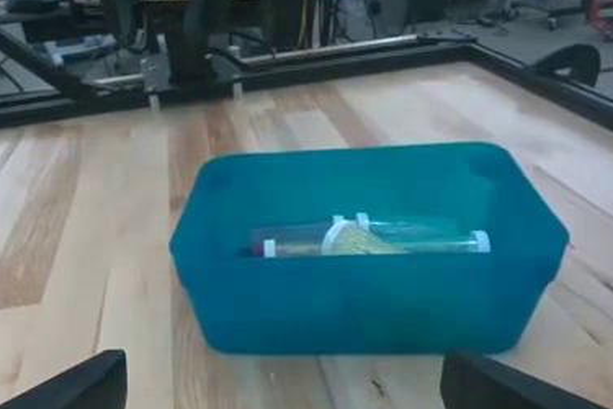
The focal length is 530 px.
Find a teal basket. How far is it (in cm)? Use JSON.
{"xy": [365, 308], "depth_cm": 25.9}
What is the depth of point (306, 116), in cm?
58.3
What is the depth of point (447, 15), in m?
3.243
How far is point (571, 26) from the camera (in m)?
3.087
